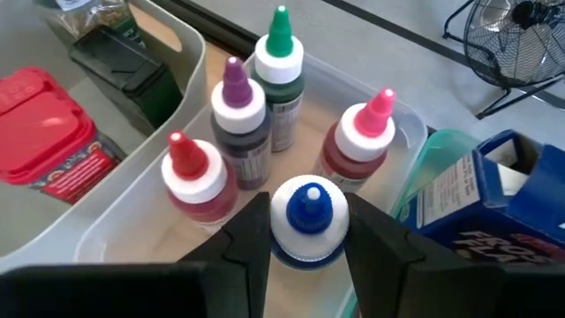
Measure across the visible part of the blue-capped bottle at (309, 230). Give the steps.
Physical span ~ 3.5 cm
Edges: (309, 175), (309, 269)
Span in the image = 269 - 175 = 94 px
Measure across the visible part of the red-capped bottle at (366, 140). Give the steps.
Physical span ~ 2.8 cm
Edges: (337, 121), (385, 152)
Span in the image = sqrt((385 - 337)**2 + (152 - 121)**2) = 57 px
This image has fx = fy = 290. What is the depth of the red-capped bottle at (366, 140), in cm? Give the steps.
Depth = focal length * physical span / span in the image = 290 * 2.8 / 57 = 14.2 cm
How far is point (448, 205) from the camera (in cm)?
12.1
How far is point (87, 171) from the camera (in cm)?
16.1
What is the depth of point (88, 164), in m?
0.158
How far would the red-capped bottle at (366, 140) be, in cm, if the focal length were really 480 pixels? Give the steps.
Depth = focal length * physical span / span in the image = 480 * 2.8 / 57 = 23.6 cm
